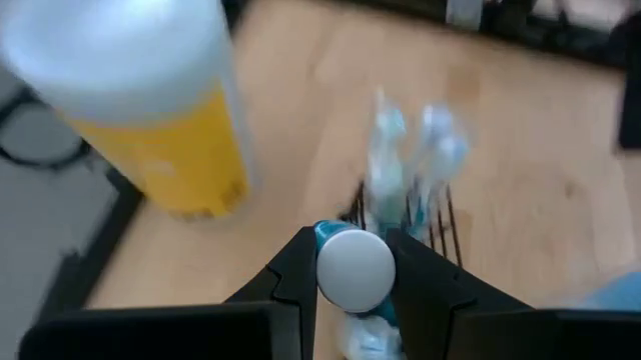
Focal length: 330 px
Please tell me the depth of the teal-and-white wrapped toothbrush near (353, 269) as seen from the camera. 8.6 cm
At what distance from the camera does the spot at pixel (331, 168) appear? 36.7 cm
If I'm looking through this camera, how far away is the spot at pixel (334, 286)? 8.6 cm
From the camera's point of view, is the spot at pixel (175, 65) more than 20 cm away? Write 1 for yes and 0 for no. 0
